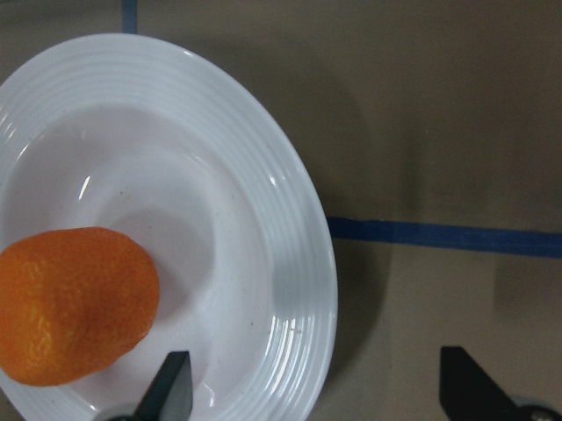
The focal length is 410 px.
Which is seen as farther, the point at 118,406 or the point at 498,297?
the point at 118,406

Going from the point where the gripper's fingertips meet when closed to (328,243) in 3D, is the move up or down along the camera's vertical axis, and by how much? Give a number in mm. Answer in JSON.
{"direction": "up", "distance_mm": 47}

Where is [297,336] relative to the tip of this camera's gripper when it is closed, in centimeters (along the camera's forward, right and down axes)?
(0.6, -0.6, -0.7)

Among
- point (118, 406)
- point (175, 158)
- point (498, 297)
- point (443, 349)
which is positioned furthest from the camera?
point (118, 406)

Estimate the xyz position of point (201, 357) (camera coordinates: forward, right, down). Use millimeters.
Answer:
(206, -43, 76)

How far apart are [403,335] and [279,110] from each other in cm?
11.5

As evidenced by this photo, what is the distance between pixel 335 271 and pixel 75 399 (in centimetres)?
17.0

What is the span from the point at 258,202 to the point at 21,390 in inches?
7.32

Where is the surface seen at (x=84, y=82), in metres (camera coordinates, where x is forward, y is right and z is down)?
(0.188, -0.094, -0.058)

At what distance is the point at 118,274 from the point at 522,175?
174 mm

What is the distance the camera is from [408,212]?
172 mm

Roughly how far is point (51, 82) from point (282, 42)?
0.112 m

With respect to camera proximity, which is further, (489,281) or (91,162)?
(91,162)

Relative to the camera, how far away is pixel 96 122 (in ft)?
0.647

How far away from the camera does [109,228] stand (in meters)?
0.220

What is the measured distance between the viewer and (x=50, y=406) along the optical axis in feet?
0.735

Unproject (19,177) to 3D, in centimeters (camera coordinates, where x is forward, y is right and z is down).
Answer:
(21.7, -14.3, -1.6)

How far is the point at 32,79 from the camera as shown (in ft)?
0.645

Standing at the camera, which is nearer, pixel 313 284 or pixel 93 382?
pixel 313 284

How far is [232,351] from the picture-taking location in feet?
0.637

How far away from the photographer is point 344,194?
0.591ft

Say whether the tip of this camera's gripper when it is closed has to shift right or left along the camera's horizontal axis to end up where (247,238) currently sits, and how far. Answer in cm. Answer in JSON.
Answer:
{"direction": "left", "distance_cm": 2.8}

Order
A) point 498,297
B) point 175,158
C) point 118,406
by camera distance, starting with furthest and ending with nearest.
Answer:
point 118,406 > point 175,158 > point 498,297

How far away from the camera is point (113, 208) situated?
217 millimetres

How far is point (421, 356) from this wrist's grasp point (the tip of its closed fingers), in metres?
0.052

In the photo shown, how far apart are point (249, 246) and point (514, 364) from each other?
120 mm

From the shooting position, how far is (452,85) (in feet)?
0.525
